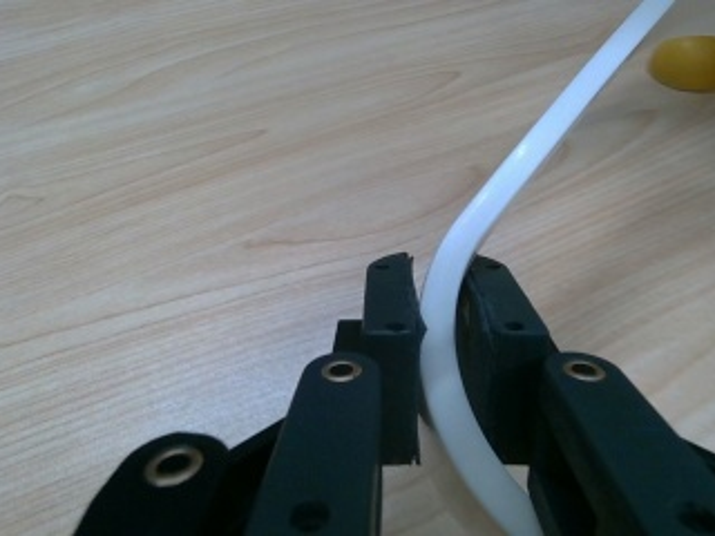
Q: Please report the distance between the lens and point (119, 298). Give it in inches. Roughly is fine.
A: 7 in
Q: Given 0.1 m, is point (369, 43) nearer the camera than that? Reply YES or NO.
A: NO
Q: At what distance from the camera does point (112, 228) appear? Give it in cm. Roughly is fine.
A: 19 cm
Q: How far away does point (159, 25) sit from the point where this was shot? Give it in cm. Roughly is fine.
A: 26 cm
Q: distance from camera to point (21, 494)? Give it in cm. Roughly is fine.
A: 14 cm
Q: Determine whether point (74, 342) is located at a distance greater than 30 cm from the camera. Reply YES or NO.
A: NO
